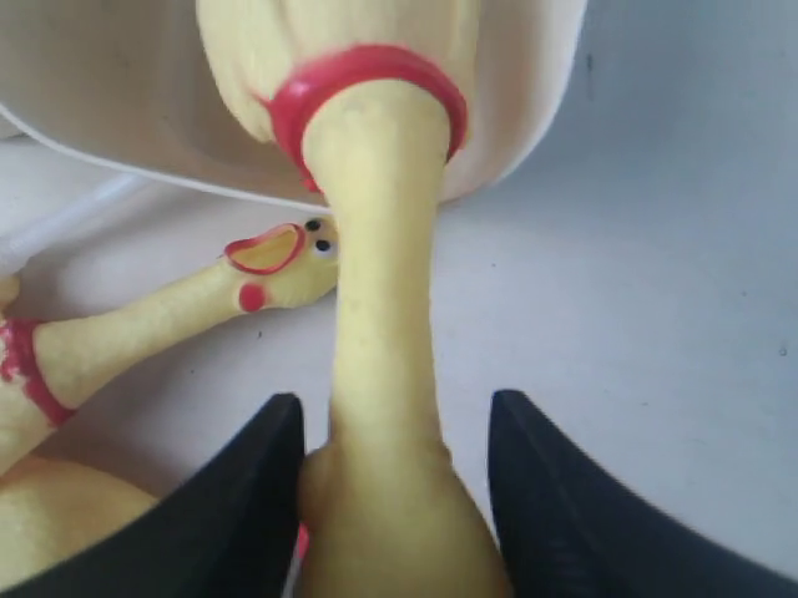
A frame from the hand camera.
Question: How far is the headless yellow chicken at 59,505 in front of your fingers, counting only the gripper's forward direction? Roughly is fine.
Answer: Estimated 4 inches.

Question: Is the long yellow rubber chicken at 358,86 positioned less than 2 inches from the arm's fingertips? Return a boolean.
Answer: False

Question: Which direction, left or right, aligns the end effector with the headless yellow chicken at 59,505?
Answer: Left, that's it.

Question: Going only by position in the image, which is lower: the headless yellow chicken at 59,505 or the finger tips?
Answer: In the image, the headless yellow chicken at 59,505 appears lower than the finger tips.

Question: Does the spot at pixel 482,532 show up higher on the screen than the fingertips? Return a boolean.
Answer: False.

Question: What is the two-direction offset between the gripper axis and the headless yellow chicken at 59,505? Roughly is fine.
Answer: It's 6 inches left and 5 inches down.

